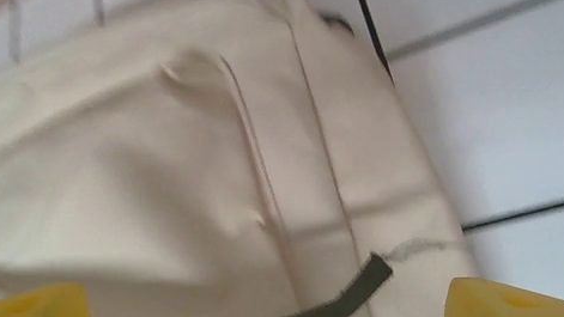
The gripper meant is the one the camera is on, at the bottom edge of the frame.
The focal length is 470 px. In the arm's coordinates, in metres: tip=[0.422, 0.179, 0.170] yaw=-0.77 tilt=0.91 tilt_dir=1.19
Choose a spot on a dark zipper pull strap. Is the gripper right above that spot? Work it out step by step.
Dark zipper pull strap: at (338, 303)
Going straight down, the gripper lands at: (403, 303)
Error right in the picture: about -0.013 m
Error up in the picture: about 0.001 m
Picture right, in the arm's axes = (cos(yaw), sin(yaw)) = (cos(-0.77), sin(-0.77)) = (0.718, -0.696)
Picture up, in the arm's axes = (-sin(yaw), cos(yaw)) = (0.696, 0.718)
Move = error right * picture right + error up * picture up = -0.013 * (0.718, -0.696) + 0.001 * (0.696, 0.718) = (-0.009, 0.010) m
Goal = tip + move = (0.422, 0.179) + (-0.009, 0.010) = (0.413, 0.189) m
Length of the move = sqrt((-0.009)^2 + 0.010^2) = 0.013 m
Lined up (within 0.02 m)? 0.013 < 0.02, so yes
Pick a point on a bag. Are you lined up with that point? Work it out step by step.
Bag: at (137, 199)
Going straight down, the gripper lands at: (403, 303)
Error right in the picture: about -0.104 m
Error up in the picture: about 0.048 m
Picture right, in the arm's axes = (cos(yaw), sin(yaw)) = (cos(-0.77), sin(-0.77)) = (0.718, -0.696)
Picture up, in the arm's axes = (-sin(yaw), cos(yaw)) = (0.696, 0.718)
Move = error right * picture right + error up * picture up = -0.104 * (0.718, -0.696) + 0.048 * (0.696, 0.718) = (-0.041, 0.107) m
Goal = tip + move = (0.422, 0.179) + (-0.041, 0.107) = (0.381, 0.286) m
Length of the move = sqrt((-0.041)^2 + 0.107^2) = 0.115 m
Lined up (within 0.02 m)? 0.115 >= 0.02, so no
